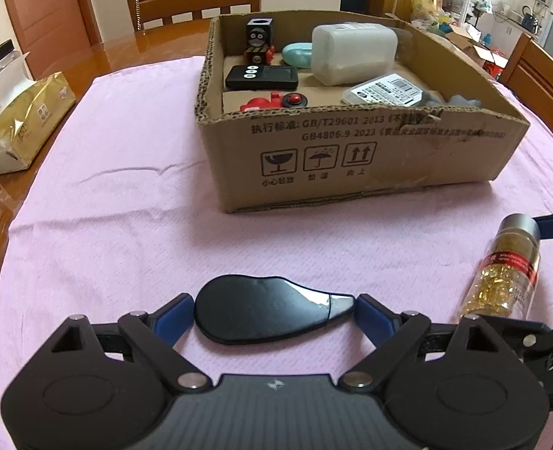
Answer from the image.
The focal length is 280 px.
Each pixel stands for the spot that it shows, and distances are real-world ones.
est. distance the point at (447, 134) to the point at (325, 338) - 14.6 centimetres
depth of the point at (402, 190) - 19.9 centimetres
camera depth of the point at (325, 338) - 14.3 centimetres
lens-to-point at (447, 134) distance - 15.0 centimetres
